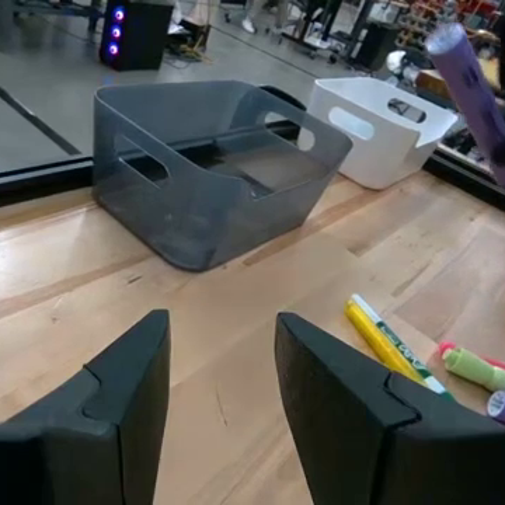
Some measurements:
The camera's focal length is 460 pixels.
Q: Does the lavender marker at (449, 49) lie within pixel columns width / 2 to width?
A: Yes
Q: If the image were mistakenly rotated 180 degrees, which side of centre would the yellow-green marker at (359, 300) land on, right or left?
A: Left
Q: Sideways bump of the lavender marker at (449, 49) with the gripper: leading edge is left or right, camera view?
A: Right
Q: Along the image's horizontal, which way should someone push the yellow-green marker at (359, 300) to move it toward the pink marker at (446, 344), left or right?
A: Right
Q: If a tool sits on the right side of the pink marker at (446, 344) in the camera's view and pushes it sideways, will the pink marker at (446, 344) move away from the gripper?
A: No
